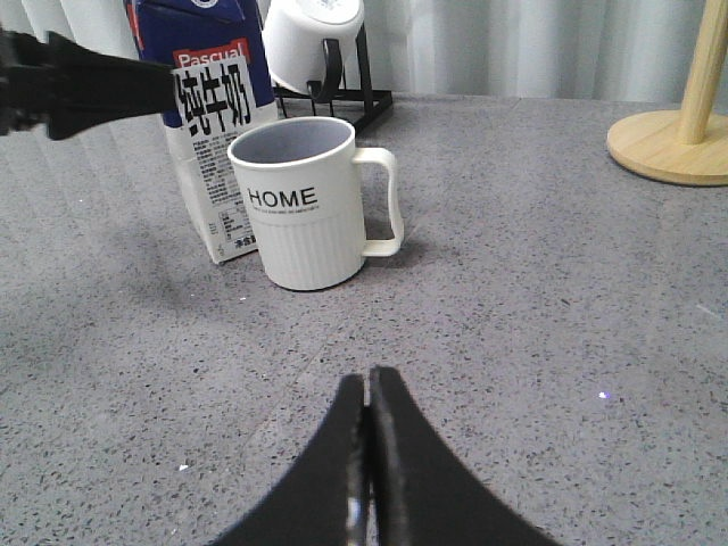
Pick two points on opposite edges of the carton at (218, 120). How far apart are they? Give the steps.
True size ≈ 7.5 cm
Endpoints: (166, 134), (275, 105)
Size in pixels = √((275 - 166)² + (134 - 105)²) = 113 px
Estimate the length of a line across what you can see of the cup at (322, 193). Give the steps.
True size ≈ 11.5 cm
Endpoints: (299, 117), (349, 278)
Size in pixels = √((349 - 299)² + (278 - 117)²) = 169 px
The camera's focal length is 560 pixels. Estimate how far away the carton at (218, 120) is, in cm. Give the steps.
Depth = focal length · true size / size in pixels = 560 · 7.5 / 113 = 37.2 cm
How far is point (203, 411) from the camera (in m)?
0.299
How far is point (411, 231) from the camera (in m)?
0.426
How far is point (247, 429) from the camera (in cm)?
28.5
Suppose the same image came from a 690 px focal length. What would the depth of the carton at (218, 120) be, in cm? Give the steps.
Depth = focal length · true size / size in pixels = 690 · 7.5 / 113 = 45.8 cm
